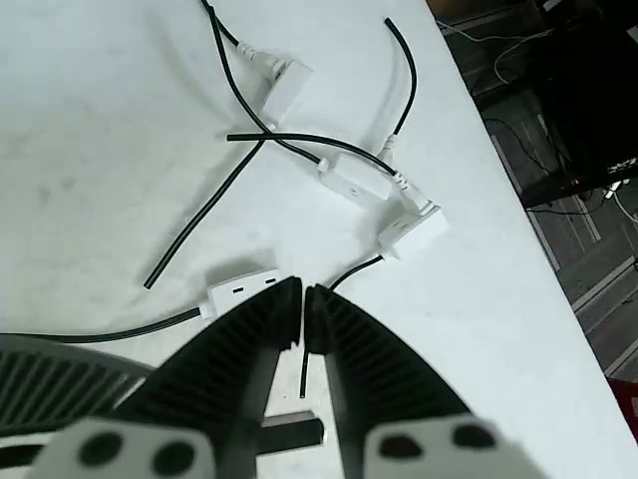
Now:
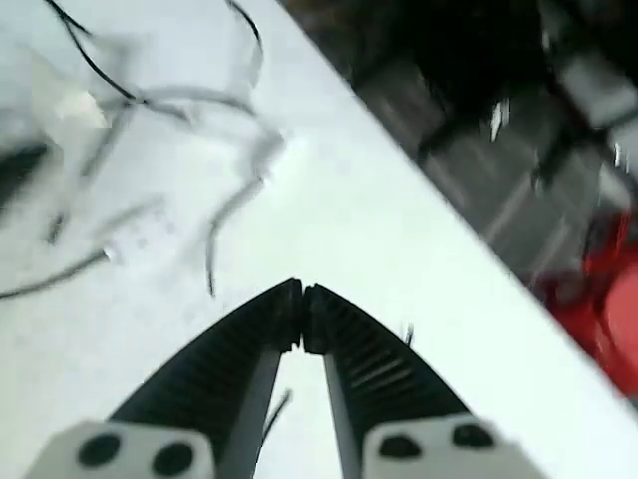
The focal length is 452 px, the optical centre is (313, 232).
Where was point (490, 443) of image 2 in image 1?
on the gripper
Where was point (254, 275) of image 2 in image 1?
hidden
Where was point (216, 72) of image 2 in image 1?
[361, 113]
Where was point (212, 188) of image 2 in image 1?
[329, 251]
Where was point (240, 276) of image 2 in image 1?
hidden
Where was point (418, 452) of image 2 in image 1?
on the gripper
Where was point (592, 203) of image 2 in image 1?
out of view
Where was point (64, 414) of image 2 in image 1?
hidden
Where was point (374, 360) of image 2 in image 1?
on the gripper
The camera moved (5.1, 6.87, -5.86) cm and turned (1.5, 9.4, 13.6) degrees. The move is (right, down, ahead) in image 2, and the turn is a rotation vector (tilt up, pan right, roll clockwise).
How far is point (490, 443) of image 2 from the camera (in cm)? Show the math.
Same point in image 1: it moves with the camera, so can't triangulate
Depth ~ 7.6 cm
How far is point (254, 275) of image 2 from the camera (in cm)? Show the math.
Same point in image 1: hidden, so can't triangulate
Depth ~ 40.3 cm
